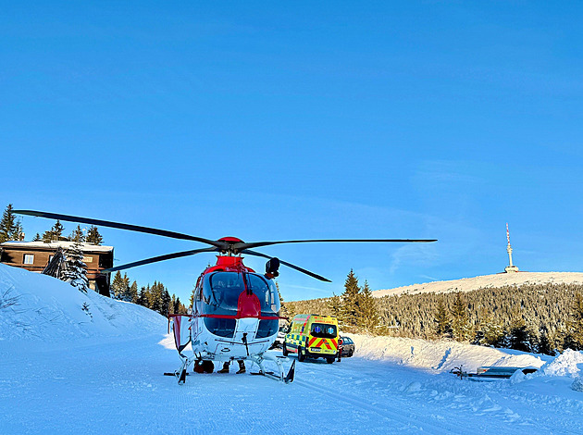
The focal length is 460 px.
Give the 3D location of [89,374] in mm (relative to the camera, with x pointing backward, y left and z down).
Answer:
(-12000, 5232, 4058)

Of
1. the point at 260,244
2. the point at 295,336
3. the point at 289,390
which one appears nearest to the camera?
the point at 289,390

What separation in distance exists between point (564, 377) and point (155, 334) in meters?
36.1

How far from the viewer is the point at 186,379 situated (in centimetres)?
1145

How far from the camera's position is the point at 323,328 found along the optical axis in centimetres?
2052

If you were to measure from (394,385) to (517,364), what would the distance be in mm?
10365

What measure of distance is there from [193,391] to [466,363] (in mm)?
14976

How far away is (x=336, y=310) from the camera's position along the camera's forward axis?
6525cm

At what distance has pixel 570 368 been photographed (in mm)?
13078

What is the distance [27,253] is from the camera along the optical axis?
5862 centimetres

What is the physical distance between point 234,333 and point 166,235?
9.14 ft

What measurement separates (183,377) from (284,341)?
13.6m

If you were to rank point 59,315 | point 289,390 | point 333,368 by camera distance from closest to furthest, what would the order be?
point 289,390 → point 333,368 → point 59,315

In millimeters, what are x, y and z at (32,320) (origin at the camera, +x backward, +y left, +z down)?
(-25859, 14421, 5753)

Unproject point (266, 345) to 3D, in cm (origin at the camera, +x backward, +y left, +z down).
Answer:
(-1105, 58, 305)

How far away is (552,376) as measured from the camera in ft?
40.4

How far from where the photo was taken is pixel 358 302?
64125 mm

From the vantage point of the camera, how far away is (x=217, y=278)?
1107cm

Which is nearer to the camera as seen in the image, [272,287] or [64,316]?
[272,287]

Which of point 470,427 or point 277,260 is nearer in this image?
point 470,427

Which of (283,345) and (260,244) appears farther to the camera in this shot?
(283,345)

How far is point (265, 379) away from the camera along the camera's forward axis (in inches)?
458

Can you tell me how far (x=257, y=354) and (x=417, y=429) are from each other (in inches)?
219
